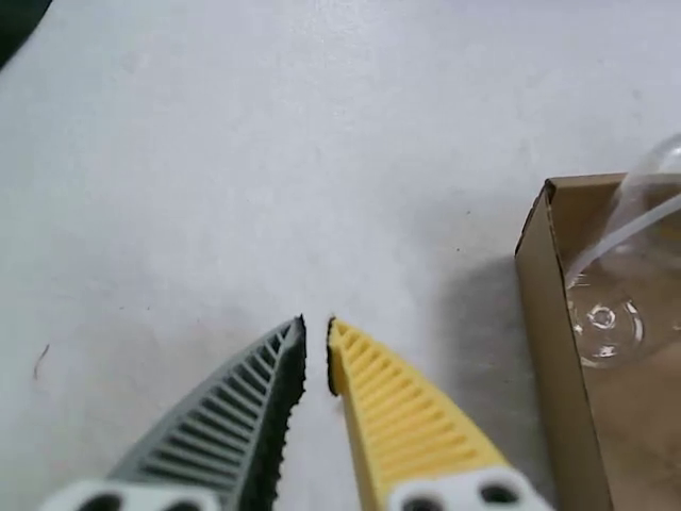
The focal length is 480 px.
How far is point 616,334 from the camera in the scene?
0.187 m

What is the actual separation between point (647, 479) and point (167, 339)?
18.7 centimetres

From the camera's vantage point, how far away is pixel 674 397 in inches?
6.91

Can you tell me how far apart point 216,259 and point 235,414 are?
137 millimetres

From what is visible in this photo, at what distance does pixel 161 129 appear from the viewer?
26.6cm

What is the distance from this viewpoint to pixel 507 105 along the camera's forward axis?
0.256 meters

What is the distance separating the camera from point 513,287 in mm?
204

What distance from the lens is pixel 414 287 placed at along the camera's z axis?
20.7 centimetres

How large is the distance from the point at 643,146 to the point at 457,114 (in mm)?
91

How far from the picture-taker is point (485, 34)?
0.286 m

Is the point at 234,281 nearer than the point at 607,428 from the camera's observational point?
No

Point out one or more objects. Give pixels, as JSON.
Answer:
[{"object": "clear bottle", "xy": [623, 289]}]

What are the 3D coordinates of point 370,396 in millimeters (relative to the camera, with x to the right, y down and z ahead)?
(6, 30, 101)

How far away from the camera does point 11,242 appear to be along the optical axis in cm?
23.5

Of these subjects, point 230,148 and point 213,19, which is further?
point 213,19

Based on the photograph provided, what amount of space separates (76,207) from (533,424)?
9.10 inches

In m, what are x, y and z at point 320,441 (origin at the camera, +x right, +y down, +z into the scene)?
(-0.008, 0.069, 0.179)

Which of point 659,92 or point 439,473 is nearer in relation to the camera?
point 439,473
